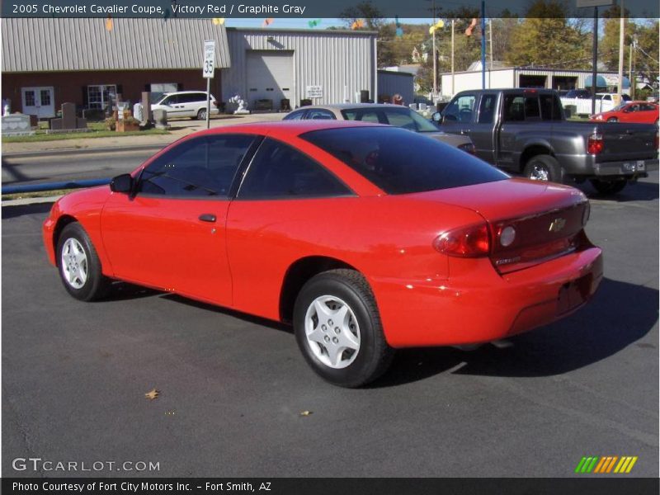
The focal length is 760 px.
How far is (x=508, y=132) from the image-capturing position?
13398 millimetres

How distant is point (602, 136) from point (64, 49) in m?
42.5

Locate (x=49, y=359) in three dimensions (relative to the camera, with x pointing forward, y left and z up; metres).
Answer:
(5.28, 1.96, -0.78)

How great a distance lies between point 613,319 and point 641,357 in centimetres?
84

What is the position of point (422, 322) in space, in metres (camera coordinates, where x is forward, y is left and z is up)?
(4.22, -0.52, -0.42)

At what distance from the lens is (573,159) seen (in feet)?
40.3

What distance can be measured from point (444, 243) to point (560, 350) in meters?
1.69

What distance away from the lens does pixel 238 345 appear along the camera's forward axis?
18.1 feet

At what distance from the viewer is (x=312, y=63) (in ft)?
184

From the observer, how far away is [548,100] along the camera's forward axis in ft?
46.9

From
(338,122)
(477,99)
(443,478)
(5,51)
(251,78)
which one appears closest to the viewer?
(443,478)

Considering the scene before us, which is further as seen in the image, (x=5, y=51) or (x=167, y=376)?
(x=5, y=51)

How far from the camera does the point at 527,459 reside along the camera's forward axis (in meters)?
3.72

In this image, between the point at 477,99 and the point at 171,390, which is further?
the point at 477,99

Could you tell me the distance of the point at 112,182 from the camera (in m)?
6.05

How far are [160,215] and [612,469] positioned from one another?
3.58 metres

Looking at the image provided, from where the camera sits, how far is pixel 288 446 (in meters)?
3.91

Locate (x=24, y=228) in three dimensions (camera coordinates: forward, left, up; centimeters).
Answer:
(1029, 416, 25)

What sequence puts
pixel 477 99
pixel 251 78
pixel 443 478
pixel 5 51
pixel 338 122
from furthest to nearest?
pixel 251 78
pixel 5 51
pixel 477 99
pixel 338 122
pixel 443 478

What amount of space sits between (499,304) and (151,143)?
27.7 meters

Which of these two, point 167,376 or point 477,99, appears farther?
point 477,99

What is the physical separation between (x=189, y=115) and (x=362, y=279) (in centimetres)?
4206

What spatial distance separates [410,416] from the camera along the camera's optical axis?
425cm
